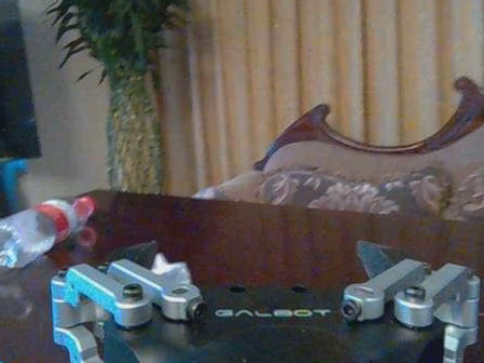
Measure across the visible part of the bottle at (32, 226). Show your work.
Real size ≈ 5.9 cm
Endpoints: (25, 209), (43, 254)
Apparent size = sqrt((43 - 25)^2 + (254 - 209)^2) = 48 px
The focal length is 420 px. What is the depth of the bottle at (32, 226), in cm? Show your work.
Depth = focal length * real size / apparent size = 420 * 5.9 / 48 = 51.6 cm
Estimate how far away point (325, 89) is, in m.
2.33
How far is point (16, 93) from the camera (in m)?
2.29
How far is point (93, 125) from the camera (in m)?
3.00
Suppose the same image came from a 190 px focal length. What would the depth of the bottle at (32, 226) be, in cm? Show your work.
Depth = focal length * real size / apparent size = 190 * 5.9 / 48 = 23.4 cm
